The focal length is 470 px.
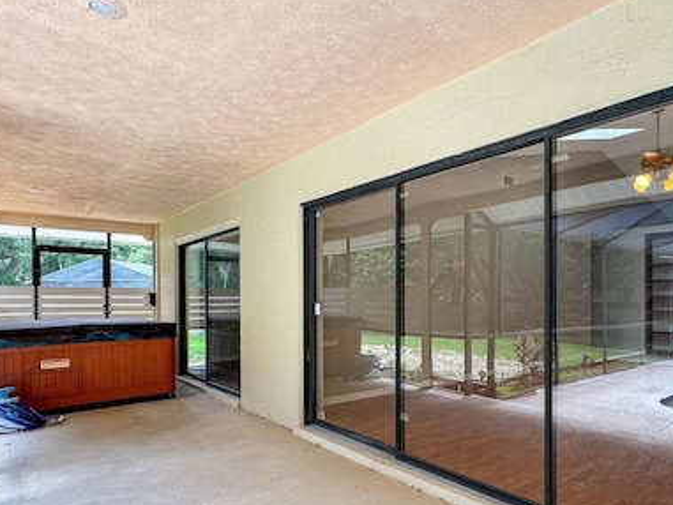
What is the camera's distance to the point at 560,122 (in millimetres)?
2360

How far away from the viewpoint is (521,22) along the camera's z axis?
7.59 feet

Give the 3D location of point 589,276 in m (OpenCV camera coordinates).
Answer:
(2.85, 0.28, 4.94)

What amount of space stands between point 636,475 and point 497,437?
1.09m

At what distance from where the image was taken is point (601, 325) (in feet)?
18.9

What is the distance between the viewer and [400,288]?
11.9 ft

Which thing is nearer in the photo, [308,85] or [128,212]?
[308,85]

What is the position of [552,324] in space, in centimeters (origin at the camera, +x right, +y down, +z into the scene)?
(118, 40, 240)

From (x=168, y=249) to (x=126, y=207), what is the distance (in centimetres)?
107

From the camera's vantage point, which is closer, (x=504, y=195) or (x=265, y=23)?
(x=265, y=23)

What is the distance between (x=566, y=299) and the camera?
2.60 metres

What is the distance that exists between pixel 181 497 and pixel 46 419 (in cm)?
279

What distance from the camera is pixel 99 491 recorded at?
307 centimetres

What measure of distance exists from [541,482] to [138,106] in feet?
12.2

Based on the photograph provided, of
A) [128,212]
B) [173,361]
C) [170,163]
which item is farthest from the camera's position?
[128,212]

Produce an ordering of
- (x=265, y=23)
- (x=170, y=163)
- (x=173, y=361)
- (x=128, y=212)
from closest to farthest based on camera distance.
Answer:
(x=265, y=23), (x=170, y=163), (x=173, y=361), (x=128, y=212)

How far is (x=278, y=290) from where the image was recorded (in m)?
4.74

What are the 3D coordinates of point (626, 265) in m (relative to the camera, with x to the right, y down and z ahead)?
(4.10, 0.21, 6.16)

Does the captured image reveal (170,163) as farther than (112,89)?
Yes

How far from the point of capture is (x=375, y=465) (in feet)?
10.8

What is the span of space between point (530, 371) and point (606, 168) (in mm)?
2075

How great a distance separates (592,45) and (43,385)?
5.80 meters

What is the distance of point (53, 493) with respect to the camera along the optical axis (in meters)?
3.08
